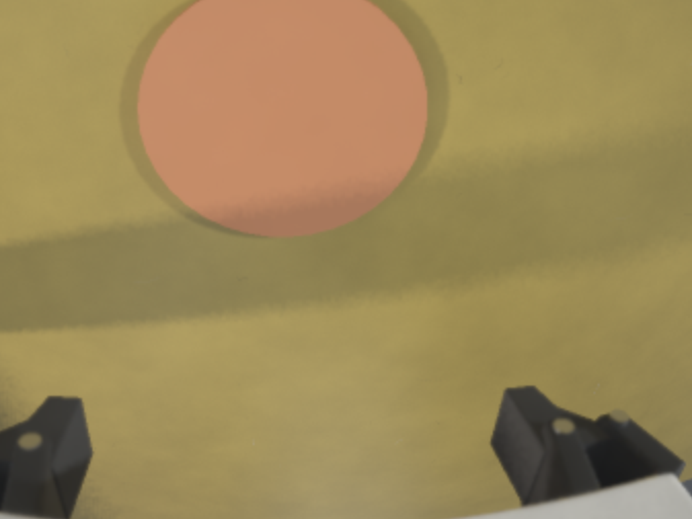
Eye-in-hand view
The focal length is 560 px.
> Let me check the distance from the point at (x=235, y=405) to the coaster at (x=282, y=105). Report lengths in cm. A rough figure will do.
~18 centimeters.
> So which is further, the point at (x=290, y=263) or the coaster at (x=282, y=105)?
The point at (x=290, y=263).
> Okay, the point at (x=37, y=212) versus the point at (x=66, y=388): which one's closer to the camera?
The point at (x=37, y=212).
> Find the distance between the point at (x=415, y=181) and the camera. Report lengths in cm. A rough figure will do.
~22 centimeters.
> Which is farther away in this picture, the point at (x=235, y=405) or the point at (x=549, y=208)?
The point at (x=235, y=405).
